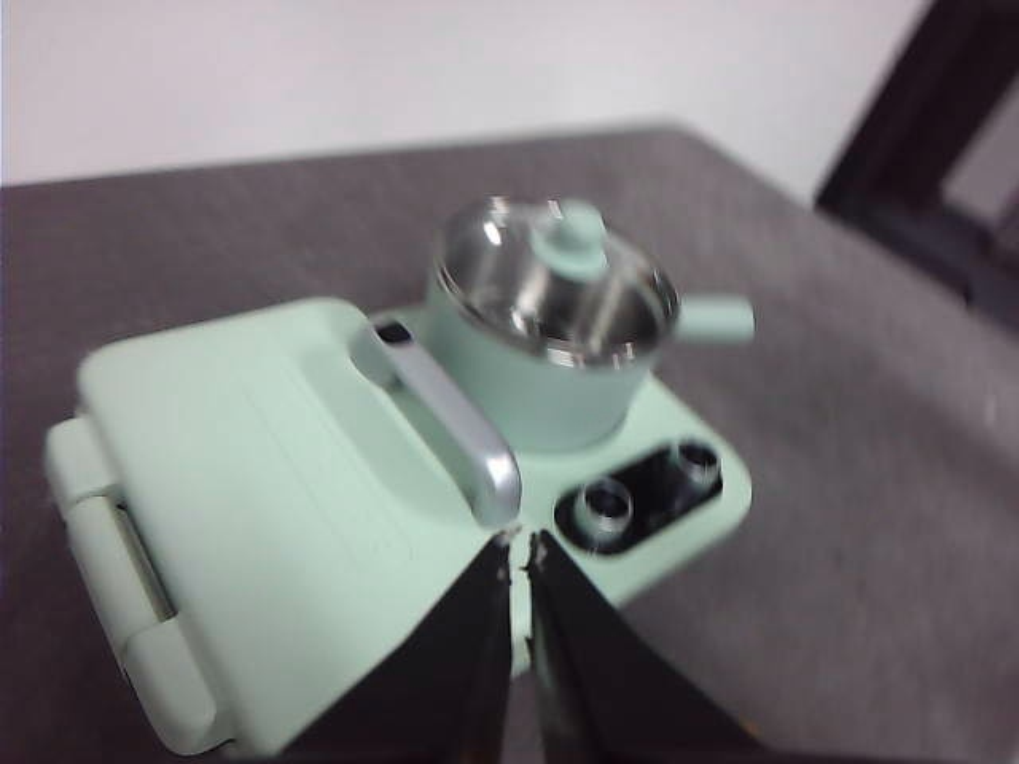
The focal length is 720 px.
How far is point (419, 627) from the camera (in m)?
0.089
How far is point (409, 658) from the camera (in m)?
0.083
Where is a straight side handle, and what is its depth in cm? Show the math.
Location: (707, 317)
Endpoints: (713, 342), (715, 294)
Span in the image = sqrt((715 - 713)^2 + (342 - 294)^2) = 48 px
True span ≈ 3.7 cm
Distance from the camera = focal length * true span / span in the image = 720 * 3.7 / 48 = 55.5 cm
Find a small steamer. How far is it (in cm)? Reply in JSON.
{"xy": [548, 374], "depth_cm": 40.2}
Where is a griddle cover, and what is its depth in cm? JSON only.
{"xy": [263, 476], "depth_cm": 36.5}
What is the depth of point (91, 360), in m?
0.395
